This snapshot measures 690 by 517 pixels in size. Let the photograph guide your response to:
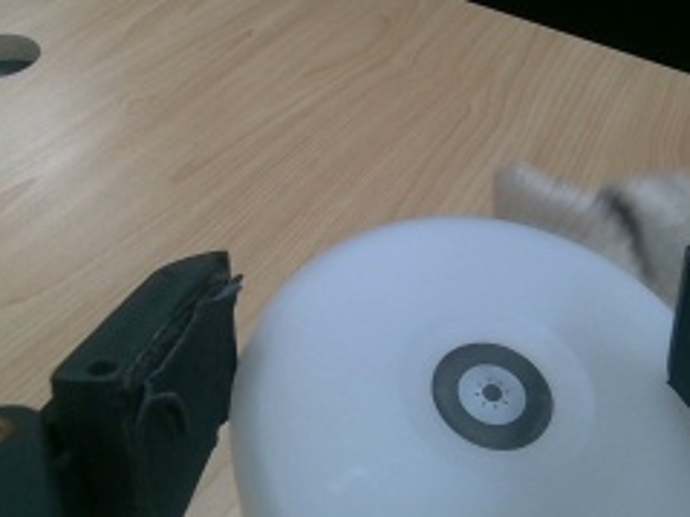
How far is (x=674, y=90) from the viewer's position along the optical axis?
394mm

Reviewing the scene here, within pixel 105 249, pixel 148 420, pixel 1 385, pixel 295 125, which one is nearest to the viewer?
pixel 148 420

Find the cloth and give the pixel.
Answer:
(625, 218)

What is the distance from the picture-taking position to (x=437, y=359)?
0.290ft

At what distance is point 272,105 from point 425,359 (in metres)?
0.29

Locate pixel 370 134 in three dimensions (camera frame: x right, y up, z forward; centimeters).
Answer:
(1.5, 6.8, 34.1)

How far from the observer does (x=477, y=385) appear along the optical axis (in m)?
0.09

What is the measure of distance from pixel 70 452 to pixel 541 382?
59 mm

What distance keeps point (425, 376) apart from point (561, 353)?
2.1 centimetres

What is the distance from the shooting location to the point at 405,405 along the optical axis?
84 millimetres

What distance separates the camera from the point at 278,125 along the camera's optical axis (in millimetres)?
342

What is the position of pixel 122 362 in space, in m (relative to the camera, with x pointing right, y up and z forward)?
(-0.023, -0.011, 0.067)

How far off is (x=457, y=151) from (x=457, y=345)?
0.850ft

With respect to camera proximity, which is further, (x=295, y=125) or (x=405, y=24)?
(x=405, y=24)

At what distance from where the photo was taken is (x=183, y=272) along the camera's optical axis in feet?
0.29

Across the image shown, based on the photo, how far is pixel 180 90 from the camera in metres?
0.36

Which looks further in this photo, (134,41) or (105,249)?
(134,41)

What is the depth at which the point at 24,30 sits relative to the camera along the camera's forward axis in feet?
1.28
